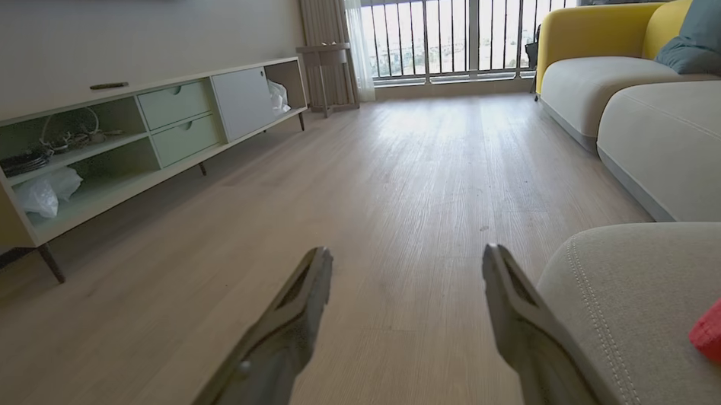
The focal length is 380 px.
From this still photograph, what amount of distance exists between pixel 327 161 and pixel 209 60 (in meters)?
0.960

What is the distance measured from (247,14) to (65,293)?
6.921ft

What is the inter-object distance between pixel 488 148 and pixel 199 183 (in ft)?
4.740

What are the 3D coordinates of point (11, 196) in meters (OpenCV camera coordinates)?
(-0.898, -0.015, 1.046)

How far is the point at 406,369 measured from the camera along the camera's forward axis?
734mm

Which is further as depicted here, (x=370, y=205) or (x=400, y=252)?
(x=370, y=205)

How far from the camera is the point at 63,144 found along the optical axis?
1329mm

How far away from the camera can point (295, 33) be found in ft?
10.703

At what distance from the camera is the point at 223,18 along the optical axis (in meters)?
2.396

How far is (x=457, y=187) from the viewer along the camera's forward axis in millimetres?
1479

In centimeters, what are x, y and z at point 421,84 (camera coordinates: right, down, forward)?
(56.6, -108.7, 344.4)

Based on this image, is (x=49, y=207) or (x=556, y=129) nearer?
(x=49, y=207)

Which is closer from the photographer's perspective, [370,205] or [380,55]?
[370,205]

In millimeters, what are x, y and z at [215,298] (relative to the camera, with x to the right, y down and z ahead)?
(-380, 254, 1055)

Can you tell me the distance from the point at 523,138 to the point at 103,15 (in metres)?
2.020

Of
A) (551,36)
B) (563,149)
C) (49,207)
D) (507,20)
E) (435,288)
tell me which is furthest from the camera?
(507,20)

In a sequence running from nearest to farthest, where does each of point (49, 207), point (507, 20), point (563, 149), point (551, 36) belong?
1. point (49, 207)
2. point (563, 149)
3. point (551, 36)
4. point (507, 20)

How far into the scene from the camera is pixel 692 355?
262 mm

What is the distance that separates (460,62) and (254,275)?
3.060 m

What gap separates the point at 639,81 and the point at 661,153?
0.622m

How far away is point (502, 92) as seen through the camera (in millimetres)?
3218

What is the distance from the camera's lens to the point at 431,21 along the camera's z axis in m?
3.378

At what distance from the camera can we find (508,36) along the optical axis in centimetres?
325.9
